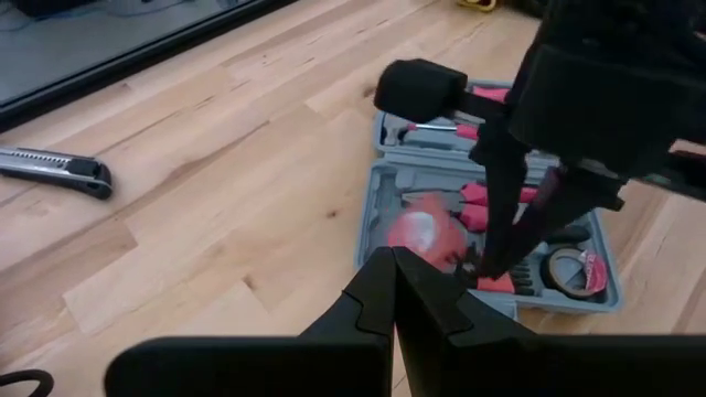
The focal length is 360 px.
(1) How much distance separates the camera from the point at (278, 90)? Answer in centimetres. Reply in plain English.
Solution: The range from the camera to the point at (278, 90) is 43.1 centimetres.
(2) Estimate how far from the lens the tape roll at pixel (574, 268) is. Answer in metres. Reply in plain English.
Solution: The tape roll at pixel (574, 268) lies at roughly 0.289 metres from the camera.
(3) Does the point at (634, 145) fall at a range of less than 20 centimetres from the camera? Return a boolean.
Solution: True
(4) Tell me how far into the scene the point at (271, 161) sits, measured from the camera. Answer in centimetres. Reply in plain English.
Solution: The camera sees the point at (271, 161) at a depth of 37.0 centimetres.
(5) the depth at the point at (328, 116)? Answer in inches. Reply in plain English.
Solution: The camera is separated from the point at (328, 116) by 16.0 inches.
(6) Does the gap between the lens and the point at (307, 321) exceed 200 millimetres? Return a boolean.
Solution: True
